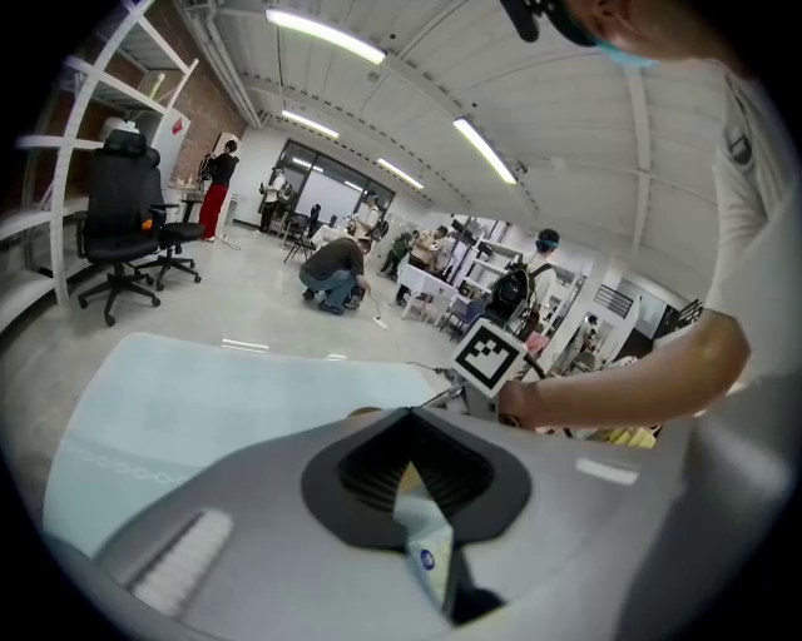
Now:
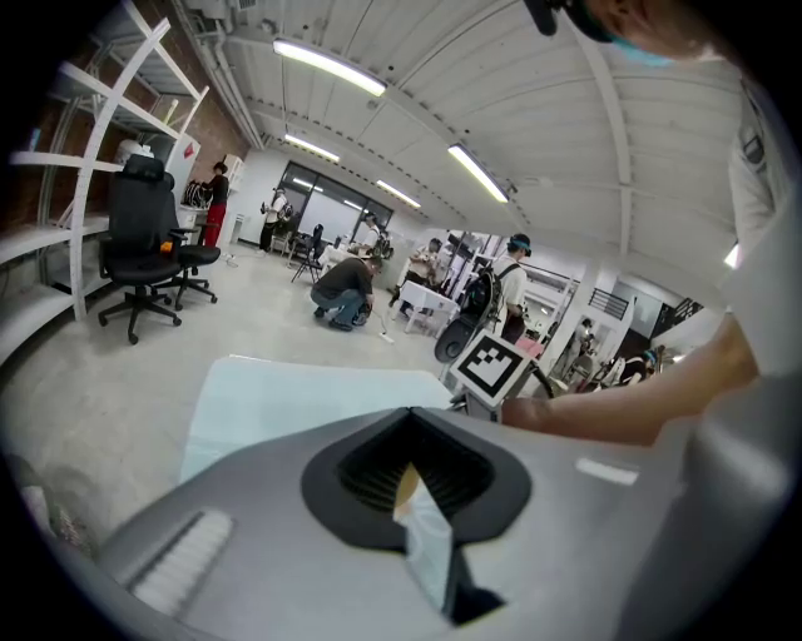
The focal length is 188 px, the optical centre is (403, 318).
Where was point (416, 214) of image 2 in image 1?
[419, 197]
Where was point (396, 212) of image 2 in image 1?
[398, 194]
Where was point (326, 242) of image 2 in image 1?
[322, 222]
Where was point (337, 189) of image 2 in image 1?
[338, 169]
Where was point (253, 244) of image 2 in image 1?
[250, 225]
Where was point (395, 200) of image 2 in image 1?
[397, 182]
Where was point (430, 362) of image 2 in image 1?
[426, 351]
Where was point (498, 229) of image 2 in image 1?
[504, 215]
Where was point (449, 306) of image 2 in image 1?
[449, 292]
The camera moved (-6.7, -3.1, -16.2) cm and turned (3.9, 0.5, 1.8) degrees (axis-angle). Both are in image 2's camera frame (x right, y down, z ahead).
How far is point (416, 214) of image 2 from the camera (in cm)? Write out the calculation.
Match in image 1: (419, 197)
Lens distortion: too large to triangulate
Estimated depth ≈ 496.2 cm
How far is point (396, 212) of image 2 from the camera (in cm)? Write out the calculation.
Match in image 1: (398, 194)
Lens distortion: too large to triangulate
Estimated depth ≈ 480.0 cm
